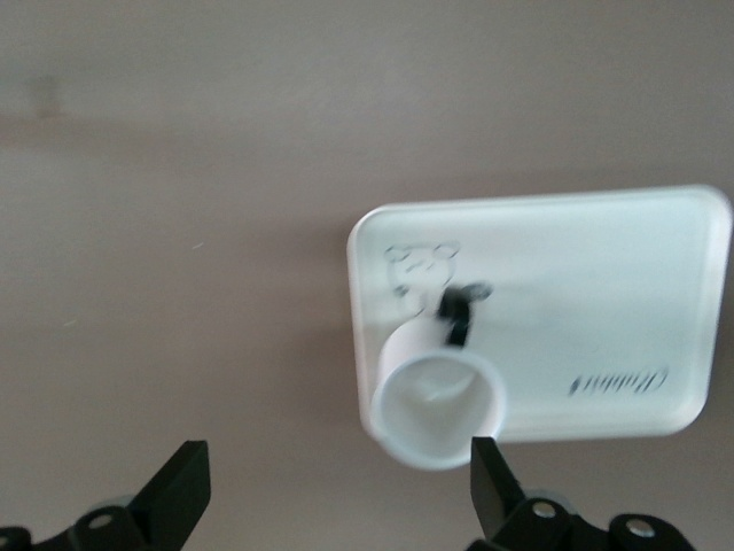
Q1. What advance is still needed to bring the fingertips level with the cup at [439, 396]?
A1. 23.6 centimetres more.

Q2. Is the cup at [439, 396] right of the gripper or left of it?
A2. right

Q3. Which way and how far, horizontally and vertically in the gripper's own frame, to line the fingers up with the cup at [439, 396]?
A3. Move the gripper 7.3 centimetres to the right and 6.4 centimetres down.

